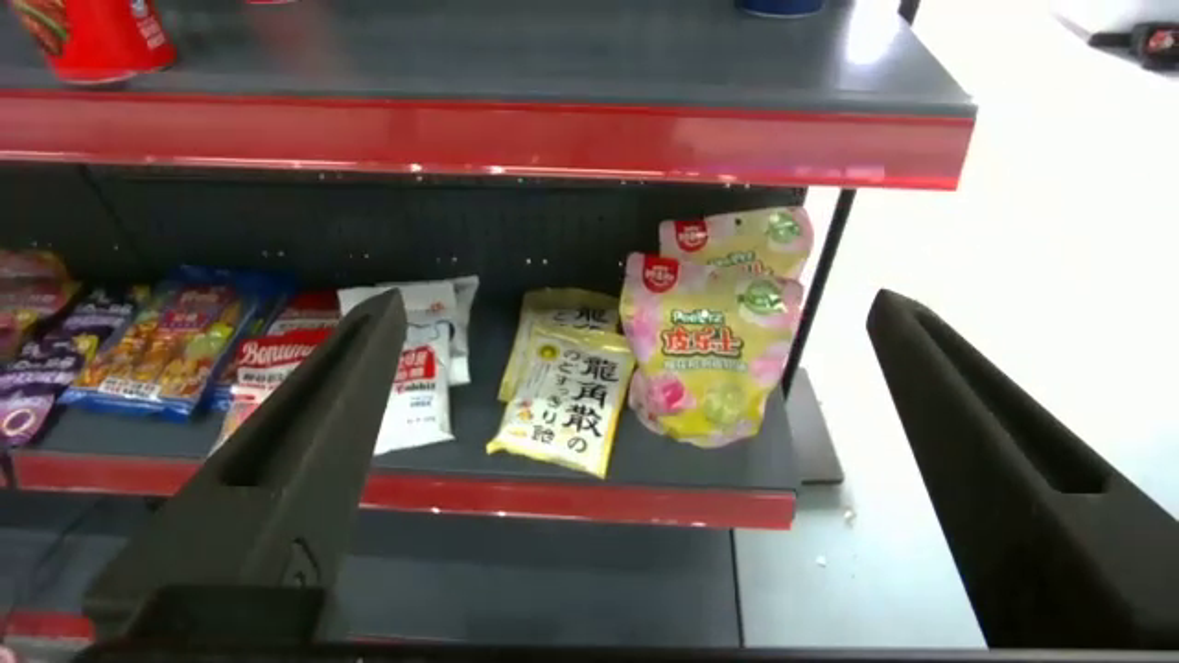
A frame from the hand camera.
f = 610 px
> Set the gripper width for the yellow packet at pixel [559, 426]: how wide is it, in centimetres?
12.1
> What's the spatial distance between the yellow packet at pixel [559, 426] and the red can at pixel [104, 43], in centimetres?
48.6
> What's the camera depth reading for the red can, in centimetres?
33.8
> The yellow packet at pixel [559, 426] is how far from the camera, in centimetres?
66.6
